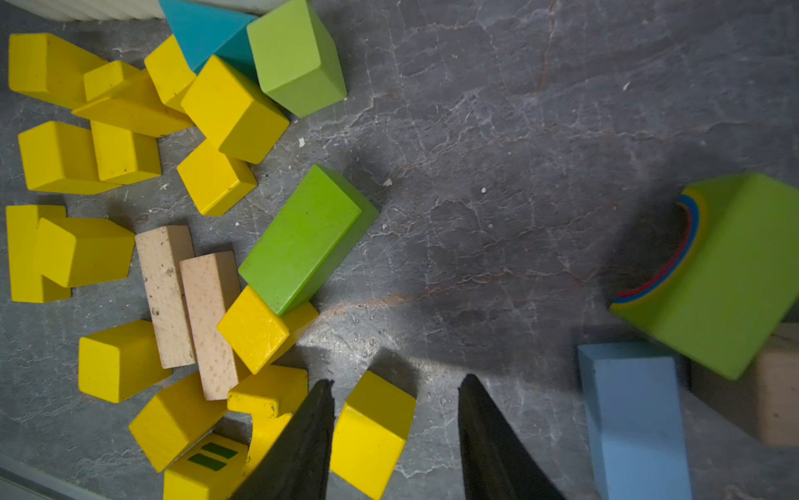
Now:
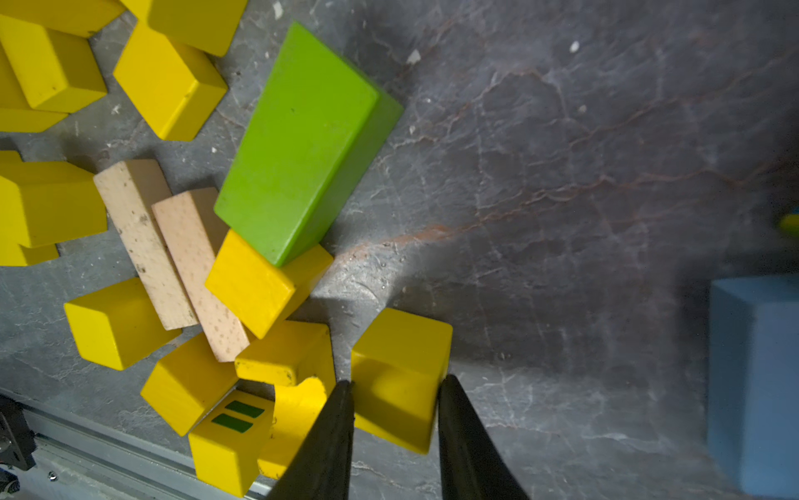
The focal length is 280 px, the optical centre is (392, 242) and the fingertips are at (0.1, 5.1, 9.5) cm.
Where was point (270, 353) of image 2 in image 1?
[258, 389]
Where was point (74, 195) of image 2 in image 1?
[112, 247]
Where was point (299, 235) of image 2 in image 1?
[298, 293]
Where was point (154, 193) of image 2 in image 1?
[182, 252]
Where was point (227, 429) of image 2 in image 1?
[202, 467]
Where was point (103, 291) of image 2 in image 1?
[115, 330]
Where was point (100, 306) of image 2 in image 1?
[114, 341]
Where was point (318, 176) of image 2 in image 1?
[318, 254]
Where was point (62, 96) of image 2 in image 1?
[128, 175]
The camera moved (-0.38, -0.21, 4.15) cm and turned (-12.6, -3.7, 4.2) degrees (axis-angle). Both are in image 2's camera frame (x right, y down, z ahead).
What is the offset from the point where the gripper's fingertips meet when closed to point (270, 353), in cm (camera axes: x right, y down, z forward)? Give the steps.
In image 1: (258, 389)
Lens distortion: small, but non-square pixels can throw off triangulation
Depth ~ 11.3 cm
Right of the camera ~ -4.9 cm
Down from the camera ~ 4.2 cm
Offset = (right, down, depth) - fingertips = (-4.9, 4.2, 11.3) - (0.1, 5.1, 9.5) = (-5.0, -0.9, 1.8) cm
Would closing now pinch that exact spot? no
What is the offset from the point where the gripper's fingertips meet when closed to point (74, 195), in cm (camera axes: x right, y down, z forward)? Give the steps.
In image 1: (112, 247)
Lens distortion: small
With the camera's turn undone = (112, 247) rotated by (12.6, 3.7, -4.2) degrees = (142, 205)
Parallax in x = 142 - 74 = 68 px
Pixels from centre = 142 - 392 = -250 px
Depth = (focal length * move right - pixels from centre * move ahead) / parallax = (280 * (-0.38) - (-250) * 4.15) / 68 = (-106.4 - (-1037.5)) / 68 = 931.1 / 68 = 13.7 cm
Right of the camera ~ -15.6 cm
Down from the camera ~ -2.1 cm
Offset = (right, down, depth) - fingertips = (-15.6, -2.1, 13.7) - (0.1, 5.1, 9.5) = (-15.7, -7.2, 4.2) cm
Would closing now pinch that exact spot? no
